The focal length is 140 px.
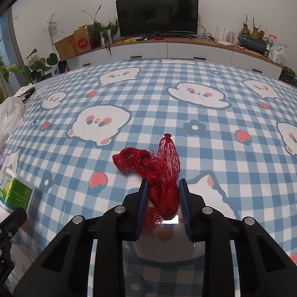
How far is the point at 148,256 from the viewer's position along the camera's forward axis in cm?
9.8

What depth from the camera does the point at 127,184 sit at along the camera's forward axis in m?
0.142

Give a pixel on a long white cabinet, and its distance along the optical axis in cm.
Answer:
(168, 51), 99.5 cm

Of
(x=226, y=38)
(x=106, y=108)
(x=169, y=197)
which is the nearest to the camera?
(x=169, y=197)

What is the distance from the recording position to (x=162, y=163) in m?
0.127

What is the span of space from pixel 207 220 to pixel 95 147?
155 millimetres

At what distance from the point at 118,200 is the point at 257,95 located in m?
0.310

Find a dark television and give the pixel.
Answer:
(157,17)

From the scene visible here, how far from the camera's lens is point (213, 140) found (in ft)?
0.523

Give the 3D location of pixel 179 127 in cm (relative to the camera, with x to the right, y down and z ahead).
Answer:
(4.0, -2.8, 17.8)

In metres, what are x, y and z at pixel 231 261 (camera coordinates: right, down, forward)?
(0.032, 0.047, 0.036)

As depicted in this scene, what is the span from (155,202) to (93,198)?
0.224ft

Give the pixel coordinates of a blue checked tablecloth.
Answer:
(230,141)

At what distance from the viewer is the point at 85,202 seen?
134mm

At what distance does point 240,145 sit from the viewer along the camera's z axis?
0.150 metres

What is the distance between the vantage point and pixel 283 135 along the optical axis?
5.82 inches

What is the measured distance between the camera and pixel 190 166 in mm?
145

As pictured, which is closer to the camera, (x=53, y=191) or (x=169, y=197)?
(x=169, y=197)

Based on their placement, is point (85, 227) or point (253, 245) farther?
point (85, 227)

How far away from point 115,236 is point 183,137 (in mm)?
137
